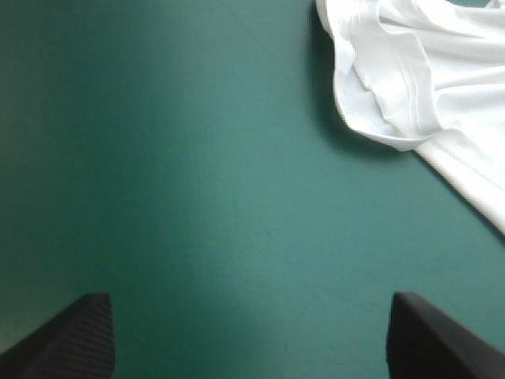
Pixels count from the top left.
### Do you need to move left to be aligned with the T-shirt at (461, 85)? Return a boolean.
false

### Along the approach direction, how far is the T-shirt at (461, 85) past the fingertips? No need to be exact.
Roughly 30 cm.

